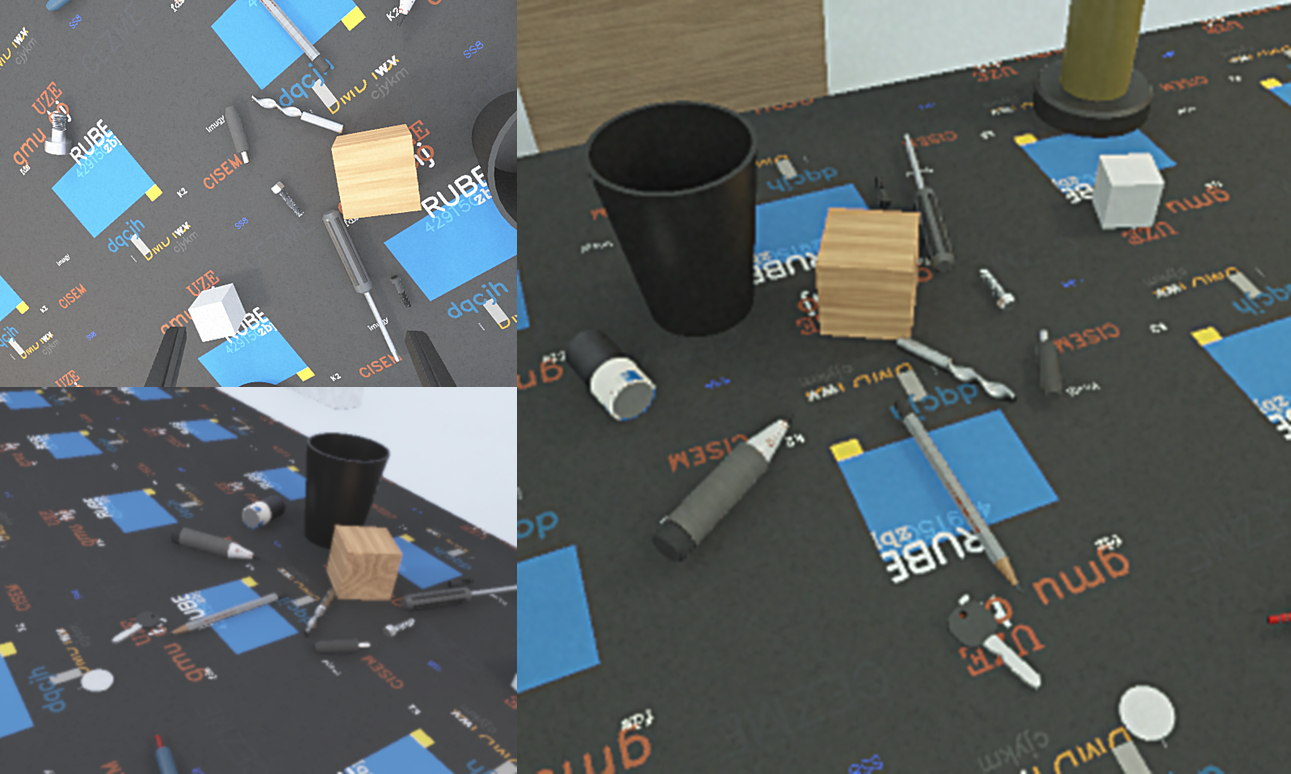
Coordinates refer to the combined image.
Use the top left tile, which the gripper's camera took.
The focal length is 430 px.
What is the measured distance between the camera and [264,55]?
0.342 meters

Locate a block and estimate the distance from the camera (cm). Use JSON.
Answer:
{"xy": [376, 172], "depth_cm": 29.4}

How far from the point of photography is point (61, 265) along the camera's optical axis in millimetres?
453

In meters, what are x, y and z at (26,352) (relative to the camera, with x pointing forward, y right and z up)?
(0.502, -0.269, -0.184)

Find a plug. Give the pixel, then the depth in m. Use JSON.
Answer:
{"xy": [237, 132], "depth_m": 0.353}

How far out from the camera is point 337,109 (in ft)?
1.114

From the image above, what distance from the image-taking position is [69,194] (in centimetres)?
42.5

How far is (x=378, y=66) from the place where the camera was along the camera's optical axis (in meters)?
0.324

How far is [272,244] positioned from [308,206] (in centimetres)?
4.9

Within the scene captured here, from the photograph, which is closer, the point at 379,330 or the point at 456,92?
the point at 456,92

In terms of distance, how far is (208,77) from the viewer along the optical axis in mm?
358

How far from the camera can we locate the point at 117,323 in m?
0.456

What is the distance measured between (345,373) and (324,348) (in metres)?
0.031

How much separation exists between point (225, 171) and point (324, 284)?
13.3 centimetres

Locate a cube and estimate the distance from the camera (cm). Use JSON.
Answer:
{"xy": [217, 313], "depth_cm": 38.1}

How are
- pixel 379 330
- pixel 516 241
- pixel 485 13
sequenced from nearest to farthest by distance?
pixel 485 13, pixel 516 241, pixel 379 330

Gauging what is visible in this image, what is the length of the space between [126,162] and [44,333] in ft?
0.780

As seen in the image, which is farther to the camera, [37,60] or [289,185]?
[37,60]

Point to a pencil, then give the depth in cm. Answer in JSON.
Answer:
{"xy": [296, 34], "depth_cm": 32.5}

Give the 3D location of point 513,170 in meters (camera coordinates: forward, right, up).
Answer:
(0.318, 0.187, 0.016)

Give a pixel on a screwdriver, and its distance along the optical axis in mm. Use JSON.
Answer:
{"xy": [353, 265], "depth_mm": 357}

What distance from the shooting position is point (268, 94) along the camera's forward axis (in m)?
0.350

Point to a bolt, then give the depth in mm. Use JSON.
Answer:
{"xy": [287, 198], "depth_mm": 363}
